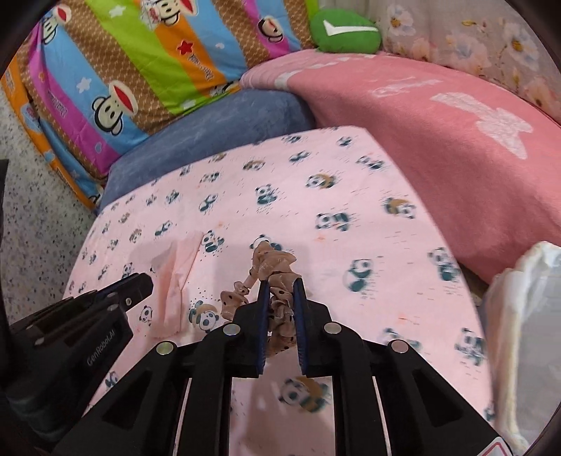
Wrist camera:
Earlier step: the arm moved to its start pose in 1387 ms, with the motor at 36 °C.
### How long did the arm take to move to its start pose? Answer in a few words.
1387 ms

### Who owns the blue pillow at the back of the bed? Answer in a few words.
Can't tell from the photo

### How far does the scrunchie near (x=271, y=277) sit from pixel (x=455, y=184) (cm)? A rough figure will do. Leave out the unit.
33

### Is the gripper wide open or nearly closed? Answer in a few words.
Nearly closed

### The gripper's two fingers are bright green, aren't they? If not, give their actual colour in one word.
Black

